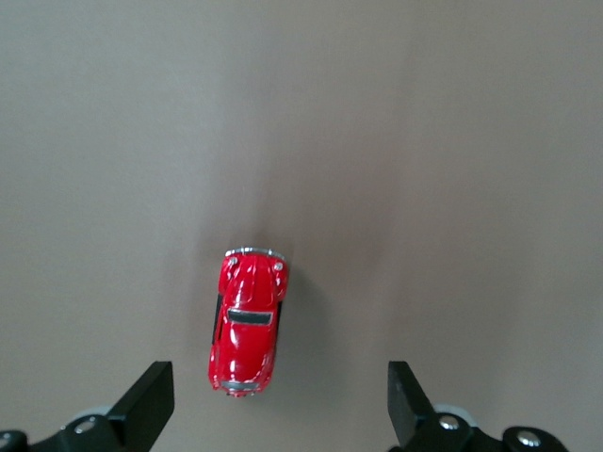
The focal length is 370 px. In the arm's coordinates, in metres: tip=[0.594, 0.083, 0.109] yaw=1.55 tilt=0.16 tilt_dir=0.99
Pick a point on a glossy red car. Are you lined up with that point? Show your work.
Glossy red car: pixel (254, 275)
Where the gripper would land: (272, 302)
Gap right in the picture ≈ -0.011 m
Gap up in the picture ≈ 0.019 m
Picture right, in the arm's axes = (cos(yaw), sin(yaw)) = (cos(1.55), sin(1.55)) = (0.021, 1.000)
Picture up, in the arm's axes = (-sin(yaw), cos(yaw)) = (-1.000, 0.021)
Move = gap right · picture right + gap up · picture up = -0.011 · (0.021, 1.000) + 0.019 · (-1.000, 0.021) = (-0.019, -0.011) m
Target = tip + move = (0.594, 0.083) + (-0.019, -0.011) = (0.575, 0.072) m
Distance to move = √((-0.019)² + (-0.011)²) = 0.022 m
Lined up (within 0.02 m)? 0.022 ≥ 0.02, so no
